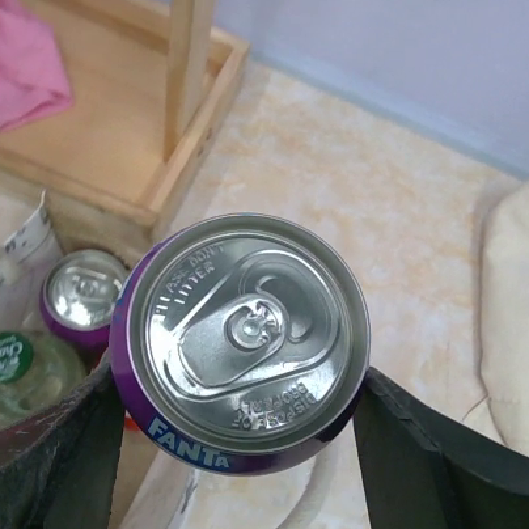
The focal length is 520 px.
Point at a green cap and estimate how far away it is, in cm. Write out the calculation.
Pixel: (5, 352)
Edges: (5, 331), (5, 383)
Apparent size = 383 - 331 = 52 px
Actual size ~ 2.6 cm
Distance from the camera = focal length * actual size / apparent size = 520 * 2.6 / 52 = 26.0 cm
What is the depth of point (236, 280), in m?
0.126
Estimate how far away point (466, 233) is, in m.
0.553
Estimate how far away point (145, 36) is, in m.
0.525
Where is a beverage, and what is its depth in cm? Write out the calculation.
Pixel: (238, 335)
Edges: (110, 344), (368, 344)
Apparent size = 368 - 110 = 258 px
Actual size ~ 6.2 cm
Distance from the camera = focal length * actual size / apparent size = 520 * 6.2 / 258 = 12.5 cm
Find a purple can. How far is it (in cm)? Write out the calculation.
Pixel: (81, 287)
Edges: (67, 340), (93, 250)
Apparent size = sqrt((93 - 67)**2 + (340 - 250)**2) = 94 px
Actual size ~ 6.1 cm
Distance from the camera = focal length * actual size / apparent size = 520 * 6.1 / 94 = 33.7 cm
